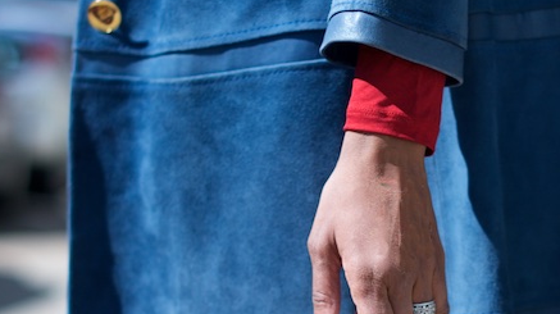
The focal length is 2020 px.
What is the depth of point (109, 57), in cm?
158.6
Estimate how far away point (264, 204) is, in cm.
150.6
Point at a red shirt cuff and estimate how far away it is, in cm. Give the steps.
Pixel: (395, 98)
Opposite edges: (354, 72), (440, 126)
Span in the image = √((440 − 354)² + (126 − 72)²) = 102 px
Real span ≈ 6.9 cm
Depth = focal length × real span ÷ span in the image = 2020 × 6.9 ÷ 102 = 136.6 cm
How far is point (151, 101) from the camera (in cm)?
157.1
